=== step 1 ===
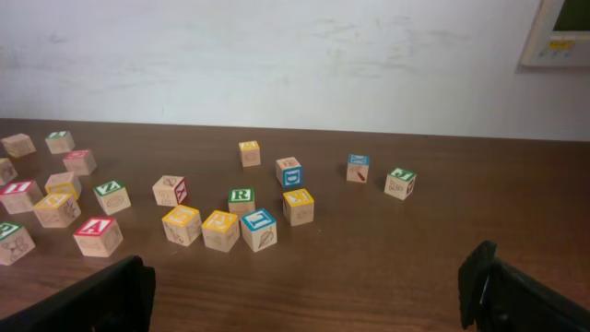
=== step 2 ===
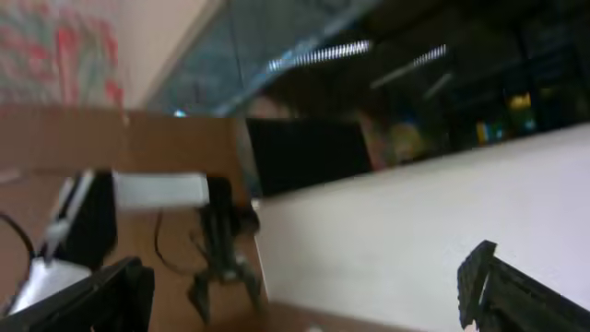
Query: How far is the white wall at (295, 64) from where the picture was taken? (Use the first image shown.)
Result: About 23.0 in
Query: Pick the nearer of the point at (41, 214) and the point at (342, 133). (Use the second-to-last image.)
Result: The point at (41, 214)
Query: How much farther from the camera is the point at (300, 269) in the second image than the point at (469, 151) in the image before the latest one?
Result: 14.3 in
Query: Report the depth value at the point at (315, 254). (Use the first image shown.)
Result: About 13.1 in
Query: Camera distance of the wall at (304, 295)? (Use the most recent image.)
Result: About 36.0 in
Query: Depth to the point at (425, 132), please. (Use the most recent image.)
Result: About 110.9 in
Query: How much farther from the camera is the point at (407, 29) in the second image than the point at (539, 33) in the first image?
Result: 85.5 in
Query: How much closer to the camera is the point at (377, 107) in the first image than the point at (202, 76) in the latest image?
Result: 56.4 in
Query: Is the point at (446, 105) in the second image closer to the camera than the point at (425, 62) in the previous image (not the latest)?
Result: No
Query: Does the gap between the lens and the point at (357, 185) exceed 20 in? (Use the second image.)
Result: Yes
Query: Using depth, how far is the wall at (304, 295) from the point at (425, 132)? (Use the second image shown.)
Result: About 93.3 in
